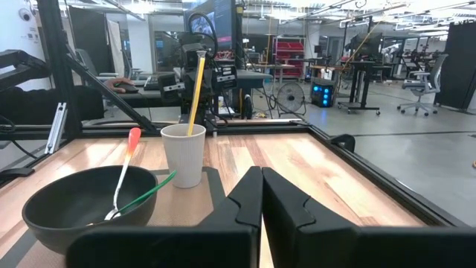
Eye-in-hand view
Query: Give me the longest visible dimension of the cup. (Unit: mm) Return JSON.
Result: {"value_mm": 123}
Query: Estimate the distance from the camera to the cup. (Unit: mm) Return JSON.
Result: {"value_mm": 418}
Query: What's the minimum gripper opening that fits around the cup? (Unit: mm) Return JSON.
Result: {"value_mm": 66}
